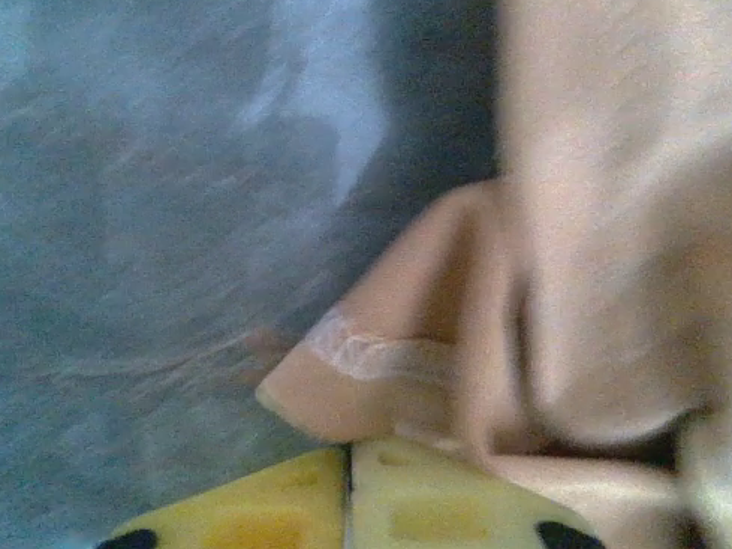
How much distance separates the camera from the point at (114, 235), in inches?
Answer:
The point at (114, 235) has a depth from the camera of 2.7 in.
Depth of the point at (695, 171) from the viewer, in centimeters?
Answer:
Looking through the camera, the point at (695, 171) is about 8.4 cm away.
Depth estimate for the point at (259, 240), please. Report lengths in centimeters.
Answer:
Relative to the camera, the point at (259, 240) sits at a depth of 7.5 cm.
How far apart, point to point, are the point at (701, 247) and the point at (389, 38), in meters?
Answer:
The straight-line distance between the point at (701, 247) and the point at (389, 38) is 0.055 m.
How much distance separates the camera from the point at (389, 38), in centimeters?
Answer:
In this image, the depth of the point at (389, 38) is roughly 6.9 cm.
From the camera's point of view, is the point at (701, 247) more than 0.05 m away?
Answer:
Yes.
